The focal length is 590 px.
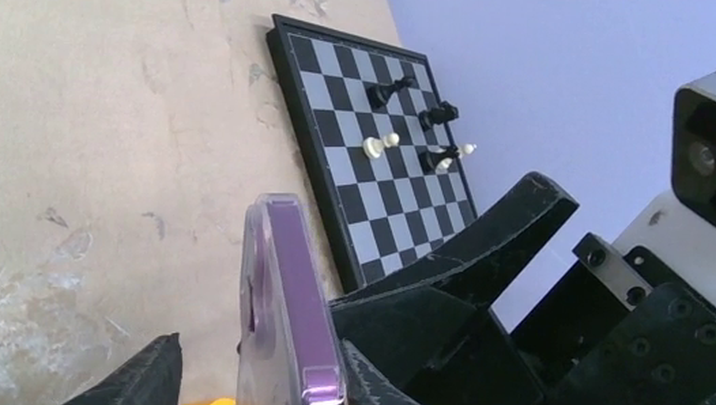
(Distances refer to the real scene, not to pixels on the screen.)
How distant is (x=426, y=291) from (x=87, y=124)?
0.817 ft

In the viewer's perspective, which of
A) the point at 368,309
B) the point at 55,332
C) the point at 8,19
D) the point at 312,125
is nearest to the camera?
the point at 368,309

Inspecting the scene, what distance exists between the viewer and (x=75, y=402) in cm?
9.2

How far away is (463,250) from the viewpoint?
0.205 meters

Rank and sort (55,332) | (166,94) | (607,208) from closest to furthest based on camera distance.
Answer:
(55,332) → (166,94) → (607,208)

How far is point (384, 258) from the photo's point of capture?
54.3 centimetres

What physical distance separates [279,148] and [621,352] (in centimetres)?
36.6

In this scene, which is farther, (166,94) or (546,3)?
(546,3)

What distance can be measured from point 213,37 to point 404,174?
252 mm

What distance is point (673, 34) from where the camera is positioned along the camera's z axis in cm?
67.6

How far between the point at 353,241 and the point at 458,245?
304mm

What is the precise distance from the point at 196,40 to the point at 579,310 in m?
0.356

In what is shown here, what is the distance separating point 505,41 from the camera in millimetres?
758

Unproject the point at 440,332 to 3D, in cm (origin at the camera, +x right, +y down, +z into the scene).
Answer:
(2.9, 4.7, 21.2)

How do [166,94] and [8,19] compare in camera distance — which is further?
[166,94]

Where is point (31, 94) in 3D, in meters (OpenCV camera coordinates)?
(-0.186, -0.062, 0.318)

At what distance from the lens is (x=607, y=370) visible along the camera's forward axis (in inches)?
6.84

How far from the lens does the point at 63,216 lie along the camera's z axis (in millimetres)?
309

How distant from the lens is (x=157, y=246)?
1.174 ft

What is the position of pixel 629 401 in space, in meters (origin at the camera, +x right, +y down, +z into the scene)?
(0.074, 0.055, 0.166)

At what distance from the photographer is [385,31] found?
0.760 m

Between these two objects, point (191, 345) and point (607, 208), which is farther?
point (607, 208)

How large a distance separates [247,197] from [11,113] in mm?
180
